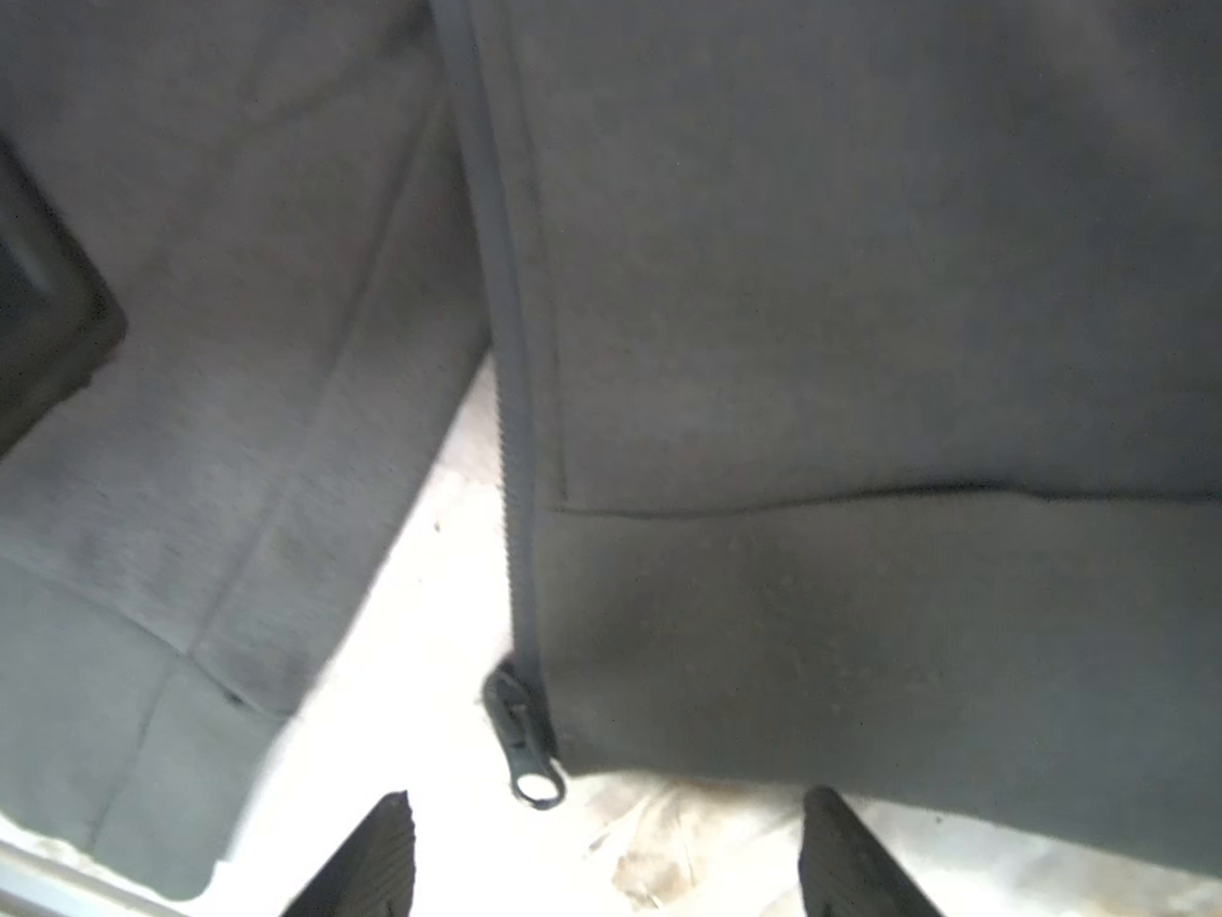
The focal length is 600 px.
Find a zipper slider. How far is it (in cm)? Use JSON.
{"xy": [517, 721], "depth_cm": 12.2}
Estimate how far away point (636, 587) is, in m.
0.104
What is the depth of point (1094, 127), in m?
0.078
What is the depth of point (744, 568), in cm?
10.1
